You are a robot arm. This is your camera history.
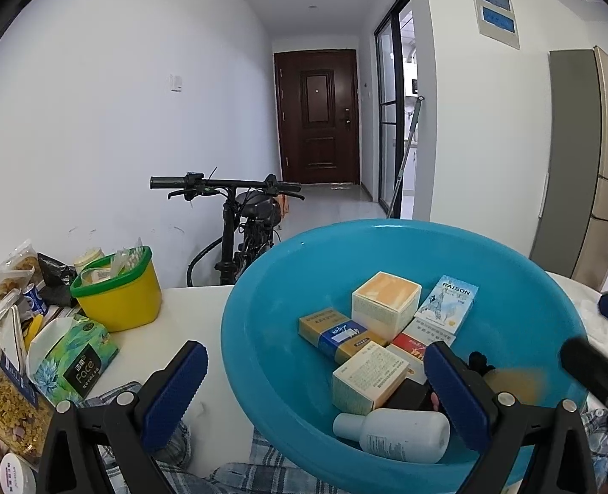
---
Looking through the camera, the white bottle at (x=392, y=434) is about 13 centimeters away.
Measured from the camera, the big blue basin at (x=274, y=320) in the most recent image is 24 centimeters away.
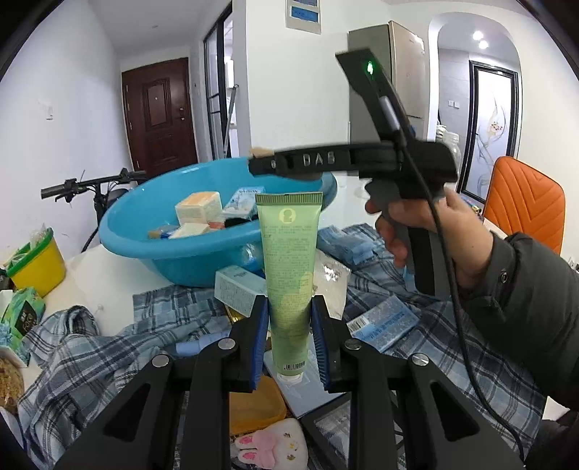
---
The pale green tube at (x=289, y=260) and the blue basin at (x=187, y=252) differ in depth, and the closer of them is the pale green tube.
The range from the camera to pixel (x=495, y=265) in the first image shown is 27 centimeters.
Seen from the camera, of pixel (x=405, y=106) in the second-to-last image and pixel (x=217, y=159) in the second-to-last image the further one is pixel (x=405, y=106) in the second-to-last image.
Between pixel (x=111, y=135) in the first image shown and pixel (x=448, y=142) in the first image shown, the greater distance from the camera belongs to pixel (x=448, y=142) in the first image shown.
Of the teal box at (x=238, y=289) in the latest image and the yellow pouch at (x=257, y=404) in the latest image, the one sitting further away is the teal box.
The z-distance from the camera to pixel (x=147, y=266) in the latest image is 23 centimeters.
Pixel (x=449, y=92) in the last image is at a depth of 196 centimeters.
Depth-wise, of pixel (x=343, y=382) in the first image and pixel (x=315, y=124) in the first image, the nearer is pixel (x=343, y=382) in the first image.
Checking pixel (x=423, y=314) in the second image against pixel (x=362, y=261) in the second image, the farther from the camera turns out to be pixel (x=362, y=261) in the second image.
